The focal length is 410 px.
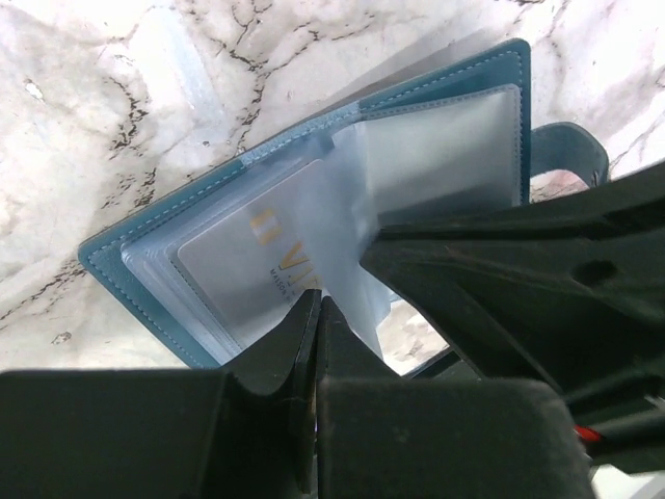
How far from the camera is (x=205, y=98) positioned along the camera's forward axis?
11.7 centimetres

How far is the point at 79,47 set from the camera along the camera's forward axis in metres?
0.10

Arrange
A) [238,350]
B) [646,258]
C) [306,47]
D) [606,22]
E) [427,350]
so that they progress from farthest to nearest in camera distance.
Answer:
[427,350] → [606,22] → [238,350] → [306,47] → [646,258]

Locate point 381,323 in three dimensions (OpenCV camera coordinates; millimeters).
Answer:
(25, 37, 219)

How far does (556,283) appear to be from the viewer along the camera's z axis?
106 millimetres

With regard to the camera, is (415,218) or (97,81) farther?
(415,218)

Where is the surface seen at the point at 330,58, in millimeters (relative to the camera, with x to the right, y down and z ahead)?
(-1, -62, 128)

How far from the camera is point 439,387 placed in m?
0.03

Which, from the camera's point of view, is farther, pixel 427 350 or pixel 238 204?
pixel 427 350

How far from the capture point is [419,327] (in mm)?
239

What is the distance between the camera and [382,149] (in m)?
0.14

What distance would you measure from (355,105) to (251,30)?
0.04 metres

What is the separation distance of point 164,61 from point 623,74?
21.5 centimetres

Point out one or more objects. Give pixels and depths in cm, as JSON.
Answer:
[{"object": "pale credit card", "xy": [260, 255], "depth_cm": 13.2}, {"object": "card holder", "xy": [457, 94], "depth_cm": 13.4}]

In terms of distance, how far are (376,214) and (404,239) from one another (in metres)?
0.01

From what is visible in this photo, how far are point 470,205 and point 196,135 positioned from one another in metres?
0.10

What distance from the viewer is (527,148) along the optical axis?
6.04 inches

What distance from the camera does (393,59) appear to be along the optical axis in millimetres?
138
